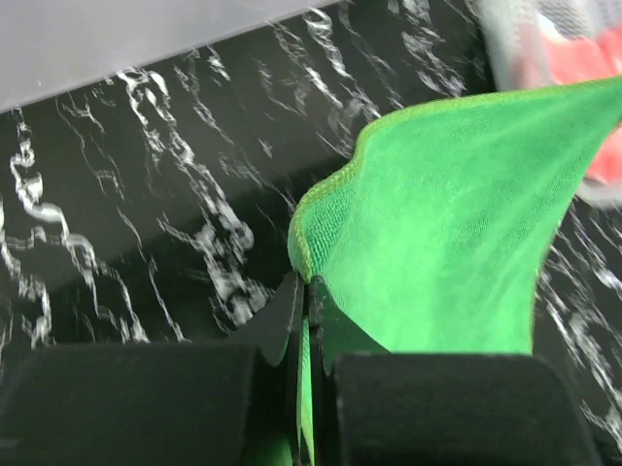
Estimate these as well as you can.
1. Please tell me whether the surface at (6, 258) or the surface at (349, 120) is farther from the camera.
the surface at (349, 120)
2. Give me the range from the camera to the surface at (104, 26). Report lengths in centimeters.
32.1 centimeters
3. Can you tell how far the surface at (17, 313) is from the camera, in centimeters?
33.0 centimeters
4. distance camera the surface at (164, 138)
Report lengths in centimeters.
38.2 centimeters
